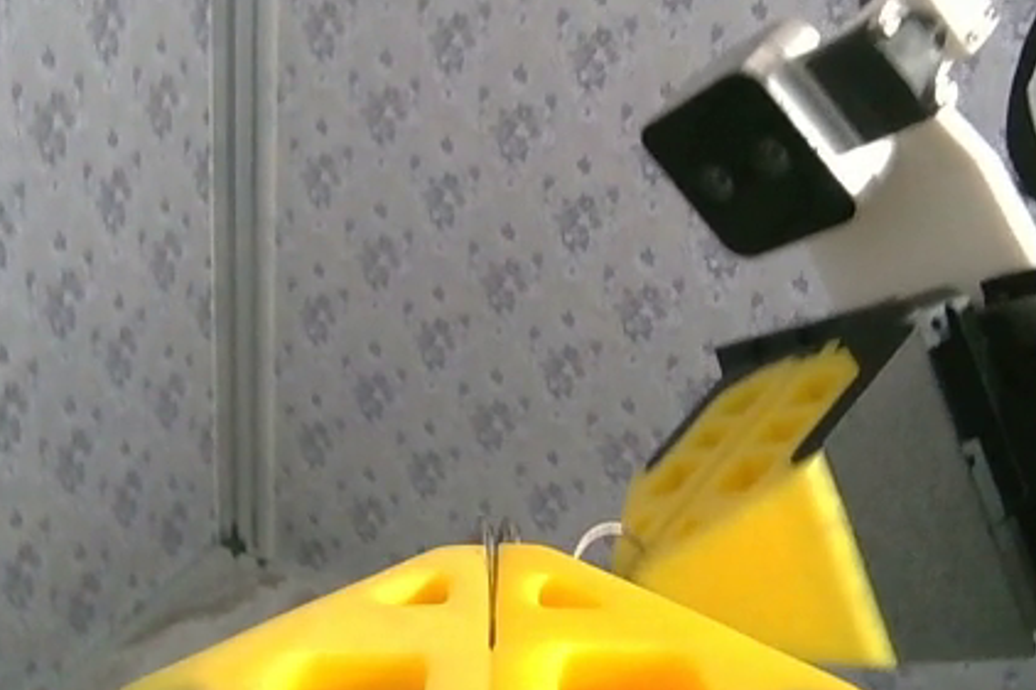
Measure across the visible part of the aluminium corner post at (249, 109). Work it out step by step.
True size: about 5.4 cm
Edge pixels: (212, 109), (276, 109)
Apparent size = 276 - 212 = 64 px
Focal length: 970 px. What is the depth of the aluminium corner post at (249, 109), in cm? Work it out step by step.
Depth = focal length * true size / apparent size = 970 * 5.4 / 64 = 81.8 cm
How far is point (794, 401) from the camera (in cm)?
18.1
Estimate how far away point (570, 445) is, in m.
0.824
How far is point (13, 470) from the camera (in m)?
0.680
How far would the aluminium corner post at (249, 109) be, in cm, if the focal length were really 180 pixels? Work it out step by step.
Depth = focal length * true size / apparent size = 180 * 5.4 / 64 = 15.2 cm
